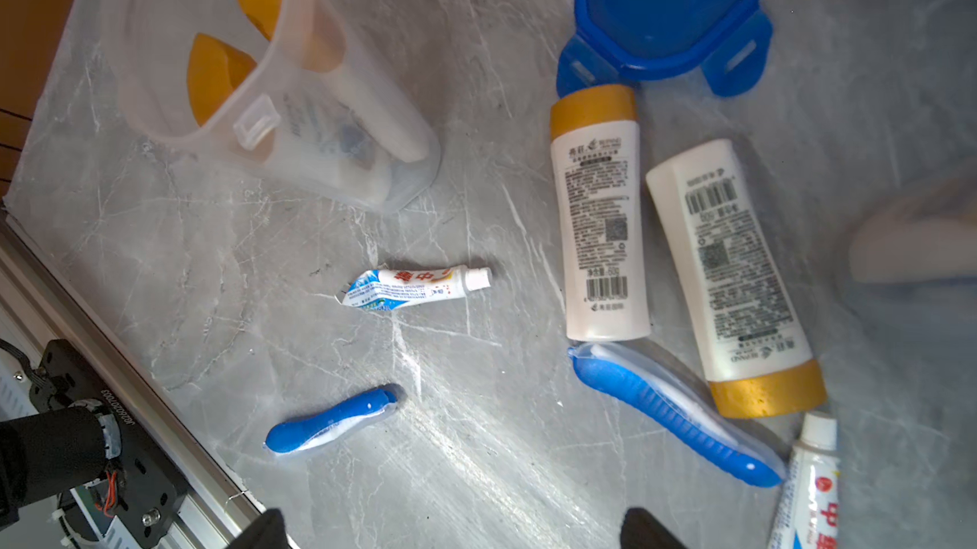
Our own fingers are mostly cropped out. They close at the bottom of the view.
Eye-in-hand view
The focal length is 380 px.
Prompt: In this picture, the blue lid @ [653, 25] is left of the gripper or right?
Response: Right

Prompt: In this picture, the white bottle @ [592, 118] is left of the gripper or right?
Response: Right

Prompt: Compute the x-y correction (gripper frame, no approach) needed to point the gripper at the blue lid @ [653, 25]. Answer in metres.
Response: 0.099 m right, 0.121 m up

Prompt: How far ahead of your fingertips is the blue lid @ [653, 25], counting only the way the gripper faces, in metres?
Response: 0.170 m

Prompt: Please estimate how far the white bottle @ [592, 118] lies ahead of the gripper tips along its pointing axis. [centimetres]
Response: 14.8 cm

